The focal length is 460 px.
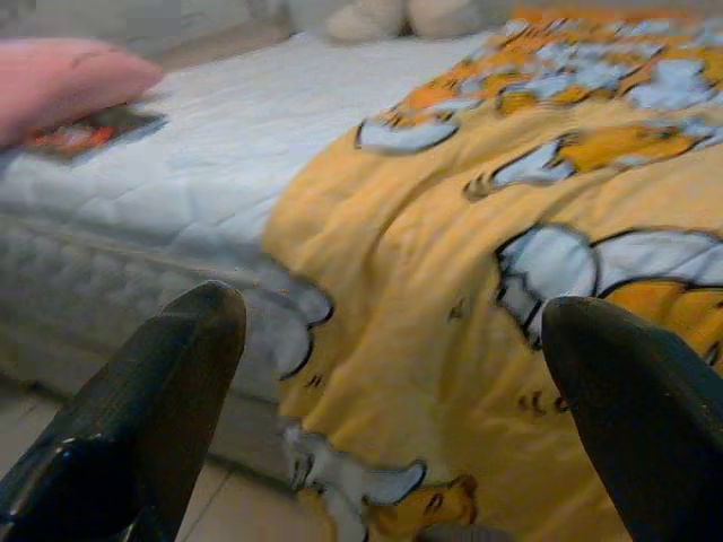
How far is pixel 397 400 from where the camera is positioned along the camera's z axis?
0.453 metres

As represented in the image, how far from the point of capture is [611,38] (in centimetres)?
98.7

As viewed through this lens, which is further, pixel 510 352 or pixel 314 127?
pixel 314 127

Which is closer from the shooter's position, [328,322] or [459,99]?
[328,322]

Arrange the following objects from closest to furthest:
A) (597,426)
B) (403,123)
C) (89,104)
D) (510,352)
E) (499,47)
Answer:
(597,426), (510,352), (403,123), (89,104), (499,47)

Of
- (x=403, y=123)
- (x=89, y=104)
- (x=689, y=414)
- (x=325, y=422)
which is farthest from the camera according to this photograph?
(x=89, y=104)

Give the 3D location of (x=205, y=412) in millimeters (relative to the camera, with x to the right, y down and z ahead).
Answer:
(-26, 25, 79)

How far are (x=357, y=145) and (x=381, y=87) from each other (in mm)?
369

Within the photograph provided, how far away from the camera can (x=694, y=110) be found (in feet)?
1.777

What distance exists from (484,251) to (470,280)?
2.8 centimetres

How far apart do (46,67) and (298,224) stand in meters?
0.667

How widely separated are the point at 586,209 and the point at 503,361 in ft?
0.503

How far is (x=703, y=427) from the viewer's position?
6.1cm

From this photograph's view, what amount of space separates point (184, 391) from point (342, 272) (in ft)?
1.272

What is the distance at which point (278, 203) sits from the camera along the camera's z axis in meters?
0.516

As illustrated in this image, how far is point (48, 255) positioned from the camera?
2.340ft

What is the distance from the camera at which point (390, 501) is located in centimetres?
50.1

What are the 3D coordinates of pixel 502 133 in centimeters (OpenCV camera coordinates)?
(16.5, -15.5, 53.1)

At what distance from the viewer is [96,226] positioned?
2.085ft

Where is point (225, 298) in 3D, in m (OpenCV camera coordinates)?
(-0.027, 0.006, 0.094)

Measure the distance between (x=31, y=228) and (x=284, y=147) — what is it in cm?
41.5

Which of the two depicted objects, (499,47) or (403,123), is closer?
(403,123)

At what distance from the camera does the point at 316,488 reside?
0.556m
